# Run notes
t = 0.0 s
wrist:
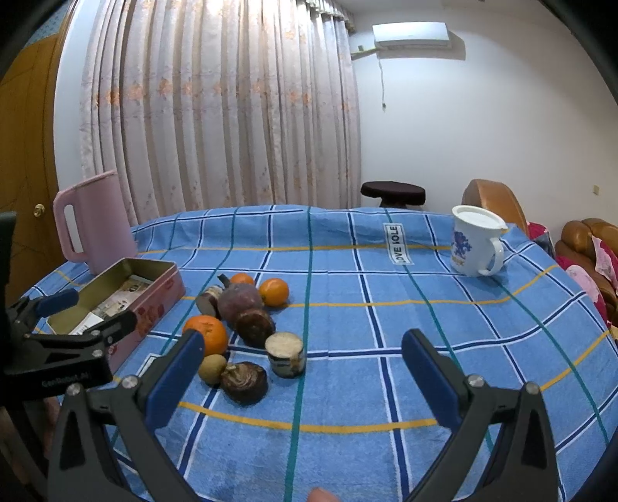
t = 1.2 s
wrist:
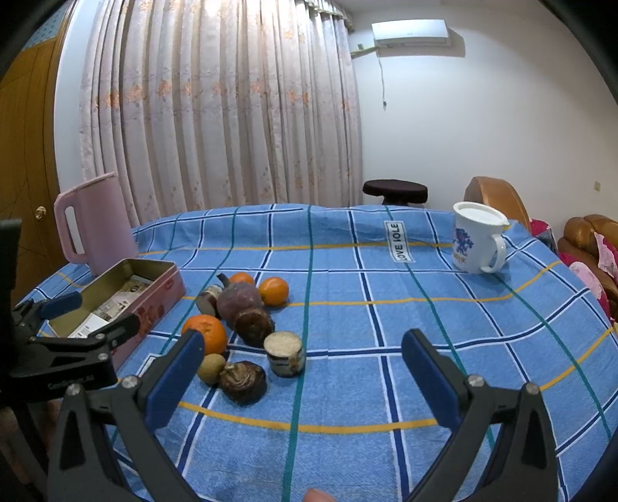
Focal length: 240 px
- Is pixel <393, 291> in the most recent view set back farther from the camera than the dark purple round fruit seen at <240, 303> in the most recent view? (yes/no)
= yes
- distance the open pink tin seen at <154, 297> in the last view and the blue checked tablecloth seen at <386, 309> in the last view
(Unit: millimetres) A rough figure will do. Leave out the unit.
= 288
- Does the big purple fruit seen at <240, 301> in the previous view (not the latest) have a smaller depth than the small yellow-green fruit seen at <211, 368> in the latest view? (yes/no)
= no
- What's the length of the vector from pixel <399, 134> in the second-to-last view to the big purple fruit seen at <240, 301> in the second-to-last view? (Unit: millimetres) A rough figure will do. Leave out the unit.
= 2600
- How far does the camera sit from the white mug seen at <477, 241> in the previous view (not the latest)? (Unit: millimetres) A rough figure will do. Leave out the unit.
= 286
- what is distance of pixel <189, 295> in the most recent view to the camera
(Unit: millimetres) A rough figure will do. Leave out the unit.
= 318
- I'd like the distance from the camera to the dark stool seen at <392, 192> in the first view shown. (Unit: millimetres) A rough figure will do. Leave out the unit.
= 1894
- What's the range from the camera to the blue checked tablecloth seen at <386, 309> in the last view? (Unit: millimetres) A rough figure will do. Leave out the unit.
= 262
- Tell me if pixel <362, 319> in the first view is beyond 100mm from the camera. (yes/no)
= yes
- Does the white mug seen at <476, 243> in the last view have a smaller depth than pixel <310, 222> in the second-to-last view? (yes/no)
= yes
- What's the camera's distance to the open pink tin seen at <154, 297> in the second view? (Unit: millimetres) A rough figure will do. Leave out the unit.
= 258
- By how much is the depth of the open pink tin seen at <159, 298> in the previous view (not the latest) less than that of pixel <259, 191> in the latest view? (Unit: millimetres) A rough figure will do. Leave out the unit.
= 1208
